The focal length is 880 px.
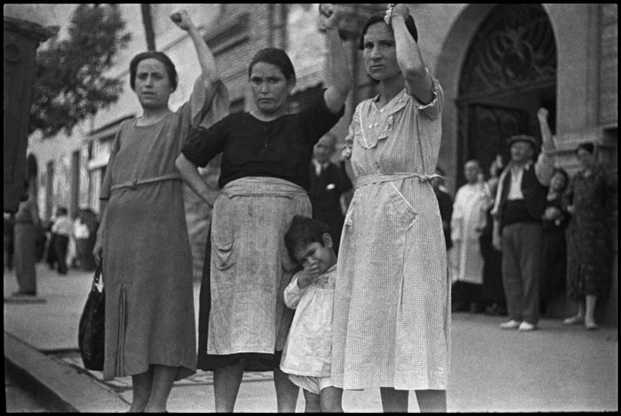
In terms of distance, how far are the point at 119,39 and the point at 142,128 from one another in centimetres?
1128

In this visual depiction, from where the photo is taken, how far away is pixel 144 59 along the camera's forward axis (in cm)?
468

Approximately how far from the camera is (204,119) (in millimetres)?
4602

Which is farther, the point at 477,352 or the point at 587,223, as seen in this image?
the point at 587,223

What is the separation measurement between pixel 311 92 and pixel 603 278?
650 centimetres

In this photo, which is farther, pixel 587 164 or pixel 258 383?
pixel 587 164

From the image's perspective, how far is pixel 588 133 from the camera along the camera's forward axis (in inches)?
364

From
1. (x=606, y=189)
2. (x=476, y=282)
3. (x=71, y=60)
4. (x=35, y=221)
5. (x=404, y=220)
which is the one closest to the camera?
(x=404, y=220)

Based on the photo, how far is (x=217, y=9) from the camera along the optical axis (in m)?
16.9

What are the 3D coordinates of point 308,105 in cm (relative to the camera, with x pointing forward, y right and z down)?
(425, -1, -49)

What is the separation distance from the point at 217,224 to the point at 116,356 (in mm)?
917

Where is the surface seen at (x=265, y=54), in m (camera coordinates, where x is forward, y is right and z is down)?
(4.21, -0.21, -0.73)

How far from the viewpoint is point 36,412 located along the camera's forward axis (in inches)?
225

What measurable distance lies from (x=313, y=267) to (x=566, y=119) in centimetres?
639

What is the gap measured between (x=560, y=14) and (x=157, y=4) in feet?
17.3

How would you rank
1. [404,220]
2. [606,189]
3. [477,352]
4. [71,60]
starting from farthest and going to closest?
[71,60]
[606,189]
[477,352]
[404,220]

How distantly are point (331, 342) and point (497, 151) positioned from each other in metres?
8.03

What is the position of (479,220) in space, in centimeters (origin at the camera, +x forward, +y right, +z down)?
(1056, 202, 15)

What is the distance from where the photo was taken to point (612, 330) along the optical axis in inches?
339

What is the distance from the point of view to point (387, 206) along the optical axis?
3568 mm

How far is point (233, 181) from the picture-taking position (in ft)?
13.7

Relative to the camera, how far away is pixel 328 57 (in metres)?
4.21

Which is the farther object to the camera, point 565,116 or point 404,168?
point 565,116
